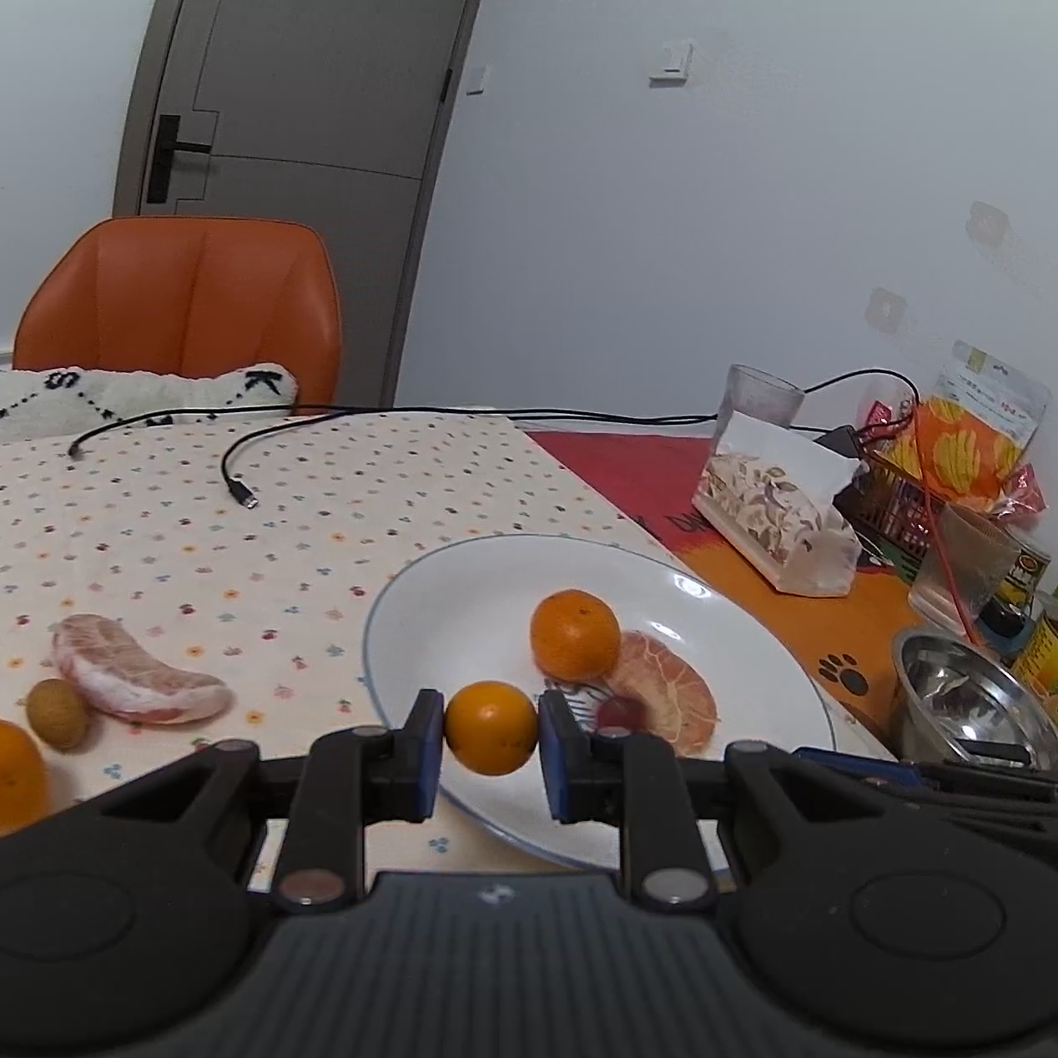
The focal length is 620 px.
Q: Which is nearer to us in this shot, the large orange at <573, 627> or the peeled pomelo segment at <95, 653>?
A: the peeled pomelo segment
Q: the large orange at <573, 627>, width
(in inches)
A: 1.6 in
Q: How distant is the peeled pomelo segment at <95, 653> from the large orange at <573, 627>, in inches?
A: 8.0 in
